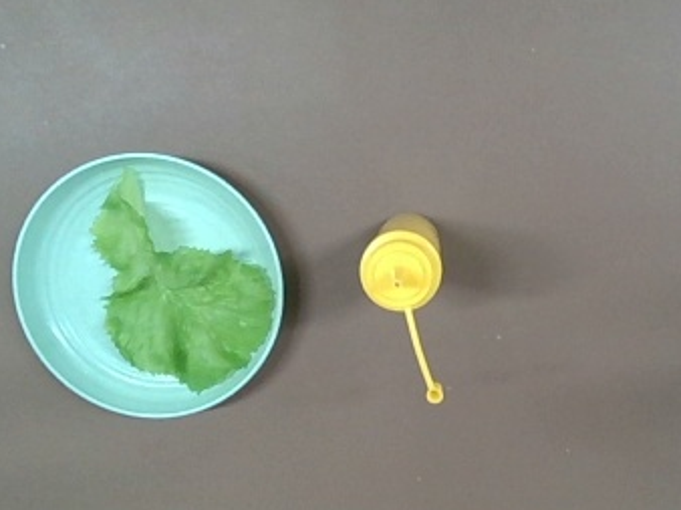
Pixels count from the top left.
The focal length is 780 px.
In a selfie-style mirrored version of this photo, is the mint green plate at 194,204 on the left side?
No
Which side of the mint green plate at 194,204 do I nudge, right or left, so it ends up farther from the middle of the image?
Right
